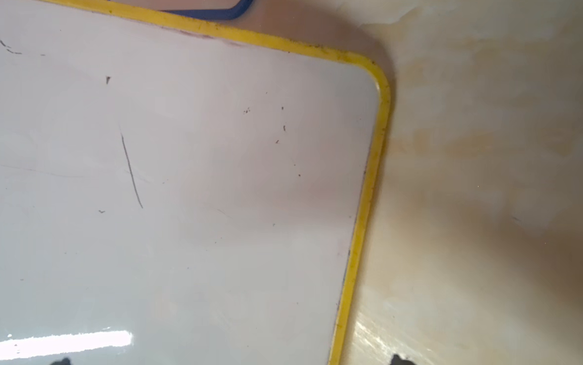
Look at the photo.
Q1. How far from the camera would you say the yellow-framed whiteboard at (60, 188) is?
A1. I'd estimate 5.5 in.

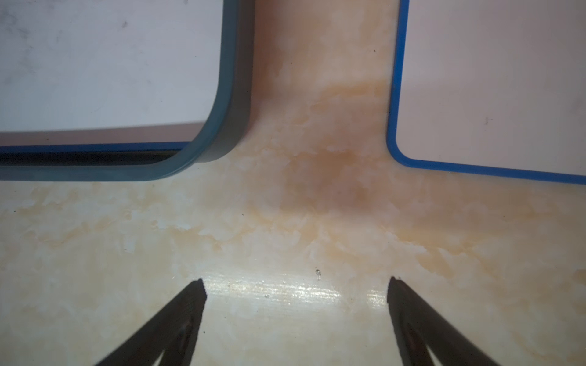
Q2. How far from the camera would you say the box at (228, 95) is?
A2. I'd estimate 4.1 in.

